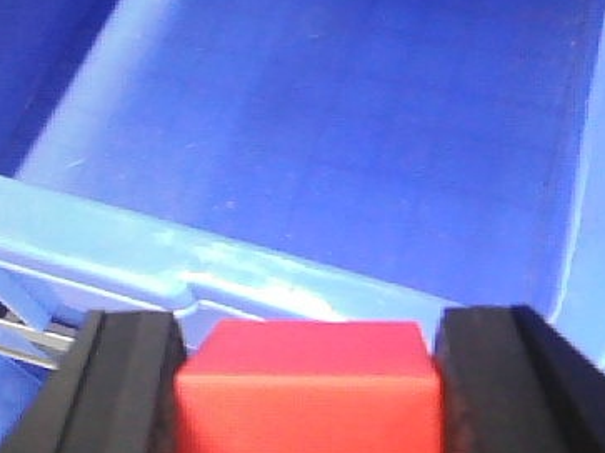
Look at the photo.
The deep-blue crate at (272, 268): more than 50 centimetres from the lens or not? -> no
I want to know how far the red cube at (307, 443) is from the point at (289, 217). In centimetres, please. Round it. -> Approximately 34 centimetres.
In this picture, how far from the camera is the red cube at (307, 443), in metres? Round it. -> I'd say 0.10 metres.
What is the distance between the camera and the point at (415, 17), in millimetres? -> Around 494 millimetres.
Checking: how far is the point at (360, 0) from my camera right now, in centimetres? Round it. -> The camera is 51 centimetres from the point at (360, 0).
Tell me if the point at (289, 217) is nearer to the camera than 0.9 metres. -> yes
